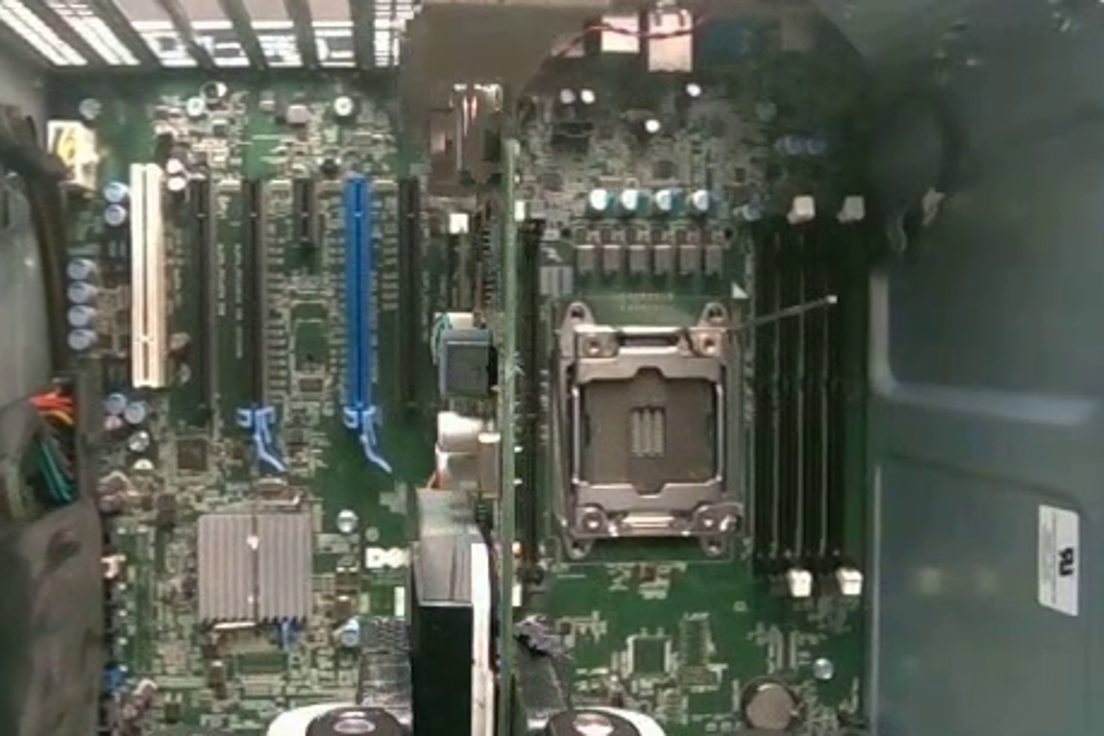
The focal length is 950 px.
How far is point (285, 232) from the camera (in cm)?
37.7
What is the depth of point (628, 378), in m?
0.378
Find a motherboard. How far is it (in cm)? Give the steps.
Position in the image: (576, 316)
Endpoints: (90, 427), (859, 393)
Apparent size = sqrt((859 - 90)^2 + (427 - 393)^2) = 770 px
Physical size ≈ 30.8 cm
Depth = focal length * physical size / apparent size = 950 * 30.8 / 770 = 38.0 cm
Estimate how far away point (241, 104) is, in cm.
37.6
